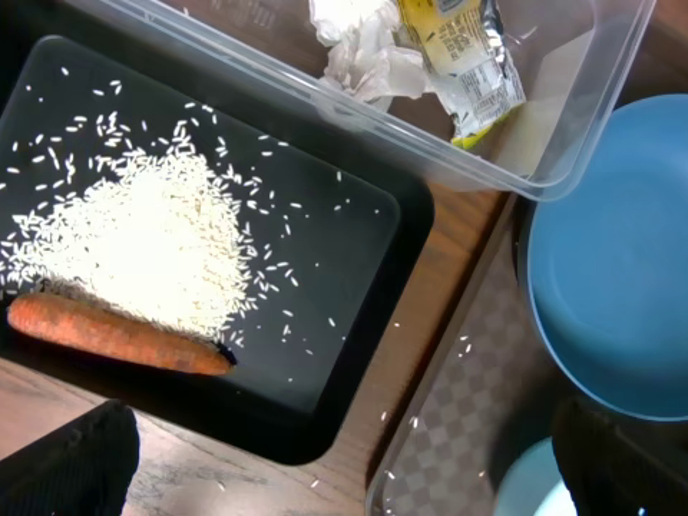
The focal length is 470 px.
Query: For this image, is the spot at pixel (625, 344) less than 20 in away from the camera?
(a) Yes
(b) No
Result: (a) Yes
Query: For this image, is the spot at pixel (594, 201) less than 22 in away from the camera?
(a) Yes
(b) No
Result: (a) Yes
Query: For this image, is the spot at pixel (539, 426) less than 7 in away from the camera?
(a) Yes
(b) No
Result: (b) No
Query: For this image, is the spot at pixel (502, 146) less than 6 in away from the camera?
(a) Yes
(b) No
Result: (b) No
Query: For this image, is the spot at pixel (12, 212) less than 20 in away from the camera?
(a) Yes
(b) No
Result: (a) Yes
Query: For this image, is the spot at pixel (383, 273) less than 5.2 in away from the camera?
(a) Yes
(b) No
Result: (b) No
